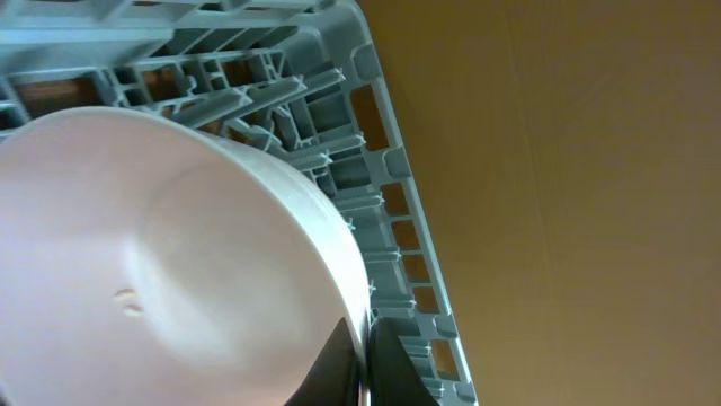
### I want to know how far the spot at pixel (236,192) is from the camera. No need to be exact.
13 cm

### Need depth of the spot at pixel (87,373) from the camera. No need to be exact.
14 cm

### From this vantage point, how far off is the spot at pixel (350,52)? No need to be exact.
33 cm

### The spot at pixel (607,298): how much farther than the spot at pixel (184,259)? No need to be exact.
32 cm

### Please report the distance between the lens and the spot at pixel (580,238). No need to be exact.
46 cm

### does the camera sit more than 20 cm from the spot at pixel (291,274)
no

